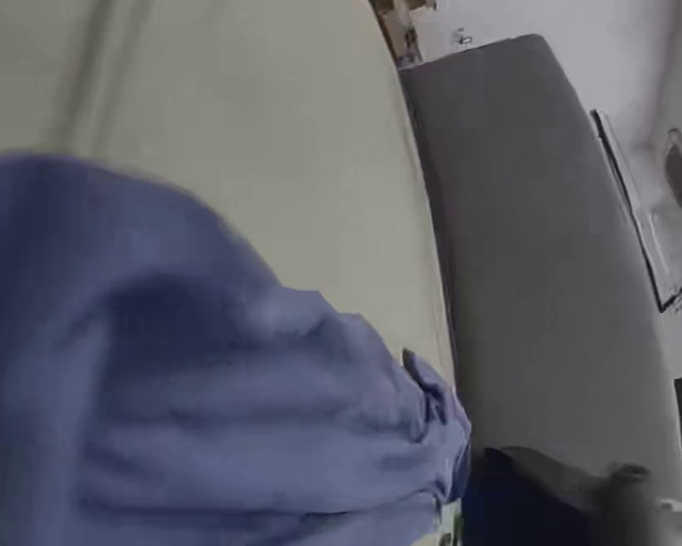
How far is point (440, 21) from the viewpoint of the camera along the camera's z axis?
6.67 meters

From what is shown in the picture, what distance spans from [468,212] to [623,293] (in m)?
0.43

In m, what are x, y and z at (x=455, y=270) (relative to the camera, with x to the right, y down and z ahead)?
(0.279, -0.004, 1.132)

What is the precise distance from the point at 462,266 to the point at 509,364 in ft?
0.86

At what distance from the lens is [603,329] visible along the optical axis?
95.2 centimetres

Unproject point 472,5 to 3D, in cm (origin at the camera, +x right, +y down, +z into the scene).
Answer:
(222.0, -405.3, 642.3)

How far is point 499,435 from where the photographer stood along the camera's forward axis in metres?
0.96

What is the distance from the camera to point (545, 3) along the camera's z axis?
637.3cm

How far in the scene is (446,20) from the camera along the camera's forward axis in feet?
21.86

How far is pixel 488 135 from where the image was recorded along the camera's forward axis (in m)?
1.24

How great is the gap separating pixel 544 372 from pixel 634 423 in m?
0.23

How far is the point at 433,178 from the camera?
125.0 cm

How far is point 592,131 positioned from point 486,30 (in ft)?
22.94

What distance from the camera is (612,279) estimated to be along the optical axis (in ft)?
3.23

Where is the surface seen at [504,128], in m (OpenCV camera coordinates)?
(0.467, -0.387, 1.230)

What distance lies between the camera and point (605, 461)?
0.85 meters

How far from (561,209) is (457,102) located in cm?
45.9
